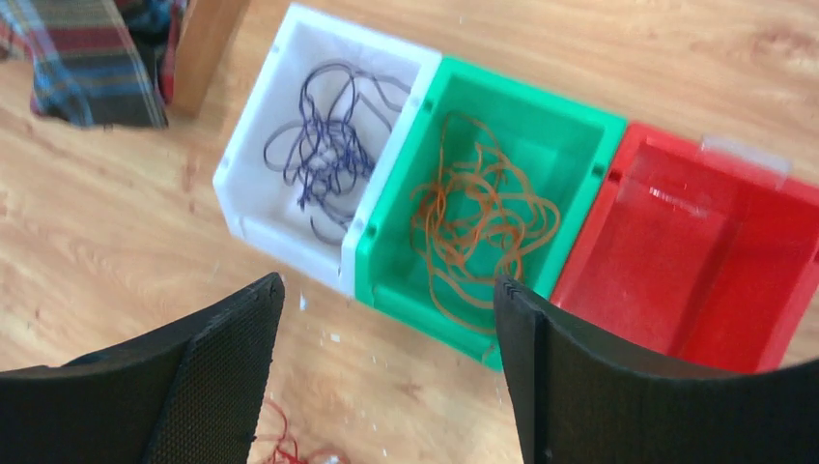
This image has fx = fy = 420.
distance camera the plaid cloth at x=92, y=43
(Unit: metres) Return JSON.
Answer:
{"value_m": 0.300}
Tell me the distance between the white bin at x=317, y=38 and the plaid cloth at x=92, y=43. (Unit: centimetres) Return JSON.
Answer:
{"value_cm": 16.4}
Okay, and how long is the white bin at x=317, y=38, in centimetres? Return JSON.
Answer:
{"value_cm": 18.4}
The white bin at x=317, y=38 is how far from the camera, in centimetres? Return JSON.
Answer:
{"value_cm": 30.6}
